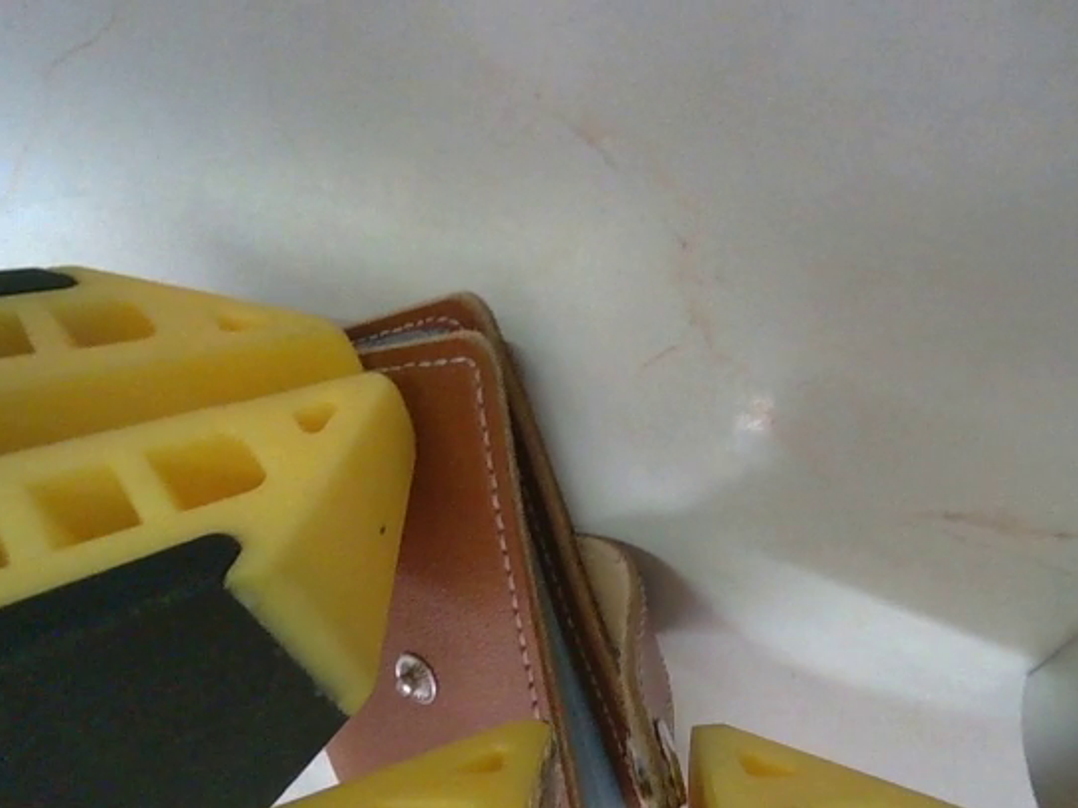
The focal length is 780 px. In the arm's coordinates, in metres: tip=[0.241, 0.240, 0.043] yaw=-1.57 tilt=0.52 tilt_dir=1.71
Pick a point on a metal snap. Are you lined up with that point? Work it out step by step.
Metal snap: at (414, 679)
Going straight down, the gripper lands at: (729, 607)
Offset right in the picture ≈ -0.044 m
Offset up in the picture ≈ -0.017 m
Picture right, in the arm's axes = (cos(yaw), sin(yaw)) = (cos(-1.57), sin(-1.57)) = (0.001, -1.000)
Picture up, in the arm's axes = (-sin(yaw), cos(yaw)) = (1.000, 0.001)
Move = offset right × picture right + offset up × picture up = -0.044 × (0.001, -1.000) + (-0.017) × (1.000, 0.001) = (-0.017, 0.044) m
New position = tip + move = (0.241, 0.240) + (-0.017, 0.044) = (0.224, 0.284) m
Distance to move = √((-0.017)² + 0.044²) = 0.047 m
Lined up (within 0.02 m)? 0.047 ≥ 0.02, so no
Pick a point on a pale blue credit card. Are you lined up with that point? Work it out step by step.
Pale blue credit card: at (587, 799)
Going straight down, the gripper lands at: (729, 607)
Offset right in the picture ≈ -0.013 m
Offset up in the picture ≈ -0.031 m
Picture right, in the arm's axes = (cos(yaw), sin(yaw)) = (cos(-1.57), sin(-1.57)) = (0.001, -1.000)
Picture up, in the arm's axes = (-sin(yaw), cos(yaw)) = (1.000, 0.001)
Move = offset right × picture right + offset up × picture up = -0.013 × (0.001, -1.000) + (-0.031) × (1.000, 0.001) = (-0.031, 0.013) m
New position = tip + move = (0.241, 0.240) + (-0.031, 0.013) = (0.210, 0.253) m
Distance to move = √((-0.031)² + 0.013²) = 0.034 m
Lined up (within 0.02 m)? 0.034 ≥ 0.02, so no
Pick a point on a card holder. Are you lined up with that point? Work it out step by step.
Card holder: at (468, 560)
Going straight down, the gripper lands at: (729, 607)
Offset right in the picture ≈ -0.033 m
Offset up in the picture ≈ 0.008 m
Picture right, in the arm's axes = (cos(yaw), sin(yaw)) = (cos(-1.57), sin(-1.57)) = (0.001, -1.000)
Picture up, in the arm's axes = (-sin(yaw), cos(yaw)) = (1.000, 0.001)
Move = offset right × picture right + offset up × picture up = -0.033 × (0.001, -1.000) + 0.008 × (1.000, 0.001) = (0.008, 0.033) m
New position = tip + move = (0.241, 0.240) + (0.008, 0.033) = (0.249, 0.273) m
Distance to move = √(0.008² + 0.033²) = 0.034 m
Lined up (within 0.02 m)? 0.034 ≥ 0.02, so no
